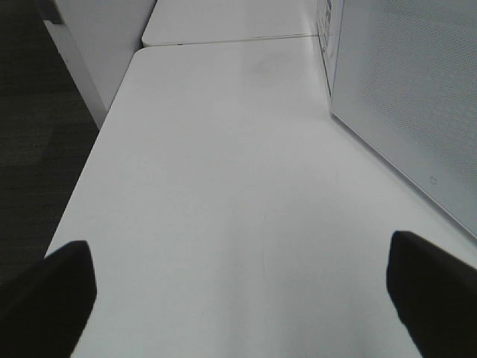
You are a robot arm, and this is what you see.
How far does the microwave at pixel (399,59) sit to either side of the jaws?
16.8 centimeters right.
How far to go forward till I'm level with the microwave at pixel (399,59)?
28.3 centimeters.
